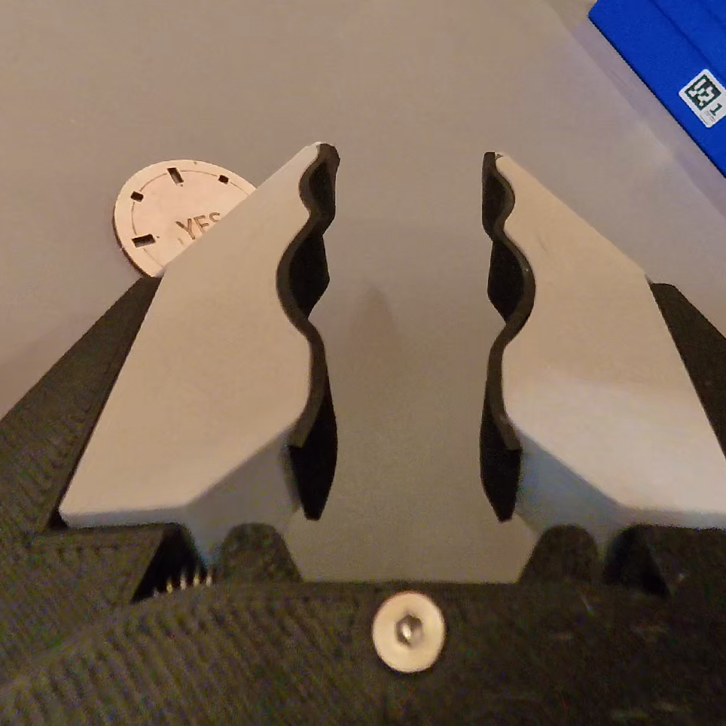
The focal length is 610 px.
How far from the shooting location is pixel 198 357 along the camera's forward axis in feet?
0.279

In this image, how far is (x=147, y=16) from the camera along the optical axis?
0.722 ft

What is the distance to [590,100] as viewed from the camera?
15.74 inches

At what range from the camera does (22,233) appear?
0.168 metres

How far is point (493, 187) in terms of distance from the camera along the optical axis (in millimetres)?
119

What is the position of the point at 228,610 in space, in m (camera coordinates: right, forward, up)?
(-0.011, 0.059, -0.019)

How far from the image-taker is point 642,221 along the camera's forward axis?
35.2 centimetres

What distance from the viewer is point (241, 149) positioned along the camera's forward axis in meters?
0.218

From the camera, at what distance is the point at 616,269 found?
9.2cm

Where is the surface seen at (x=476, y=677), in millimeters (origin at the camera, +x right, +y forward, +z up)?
(10, 54, -23)

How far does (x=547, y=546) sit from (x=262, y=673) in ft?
0.092

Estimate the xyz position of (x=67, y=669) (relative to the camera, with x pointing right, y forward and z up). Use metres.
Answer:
(-0.023, 0.058, -0.022)

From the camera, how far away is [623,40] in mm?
470
